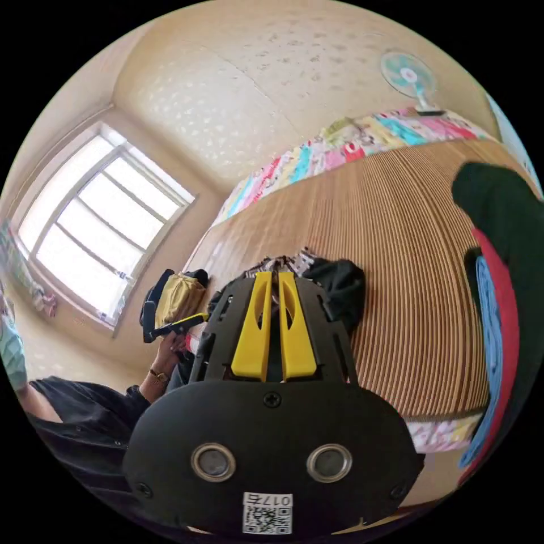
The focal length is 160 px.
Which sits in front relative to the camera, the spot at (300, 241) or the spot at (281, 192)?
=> The spot at (300, 241).
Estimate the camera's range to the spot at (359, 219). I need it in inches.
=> 15.4 inches.
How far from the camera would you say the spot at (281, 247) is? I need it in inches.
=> 21.5 inches.
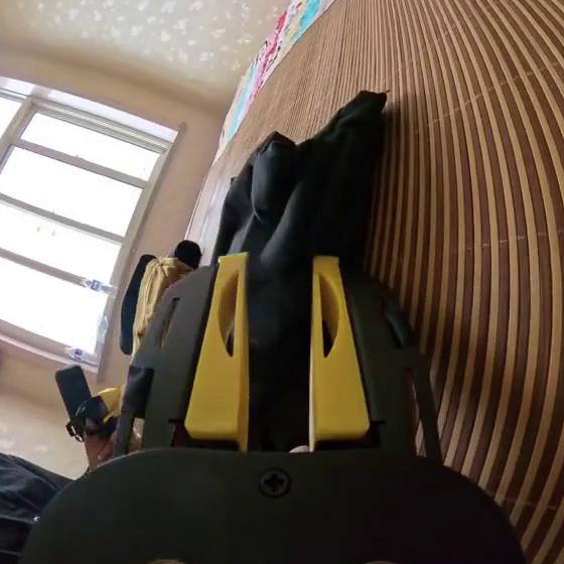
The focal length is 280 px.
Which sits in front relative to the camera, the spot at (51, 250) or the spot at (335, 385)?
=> The spot at (335, 385).
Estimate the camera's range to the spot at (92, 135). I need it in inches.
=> 70.6 inches.
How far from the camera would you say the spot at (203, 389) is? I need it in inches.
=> 2.7 inches.
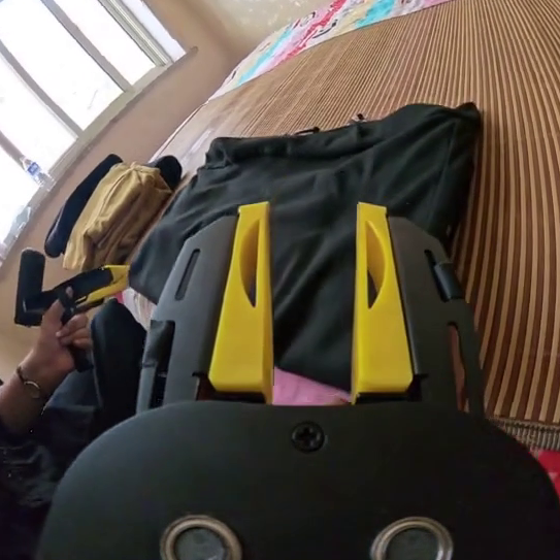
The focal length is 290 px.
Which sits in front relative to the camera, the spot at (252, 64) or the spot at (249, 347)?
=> The spot at (249, 347).
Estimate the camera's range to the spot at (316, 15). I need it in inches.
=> 42.4 inches.
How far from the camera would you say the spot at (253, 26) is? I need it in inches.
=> 56.8 inches.
